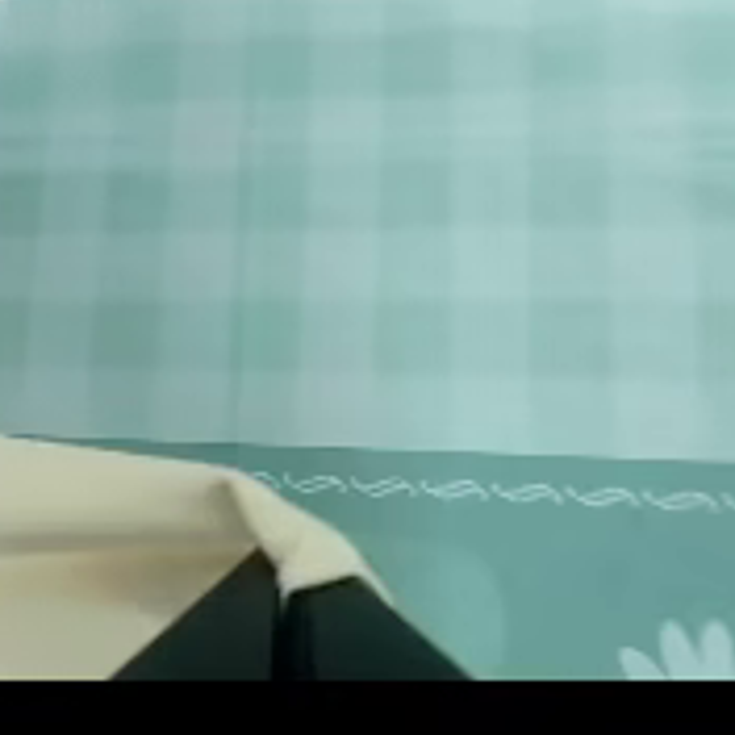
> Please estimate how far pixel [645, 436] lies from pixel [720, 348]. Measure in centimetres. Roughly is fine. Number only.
6
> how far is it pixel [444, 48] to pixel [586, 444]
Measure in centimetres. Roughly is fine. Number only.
24
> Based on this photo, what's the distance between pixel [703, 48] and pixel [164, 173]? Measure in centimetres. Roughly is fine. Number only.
30
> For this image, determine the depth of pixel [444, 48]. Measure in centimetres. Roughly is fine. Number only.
55
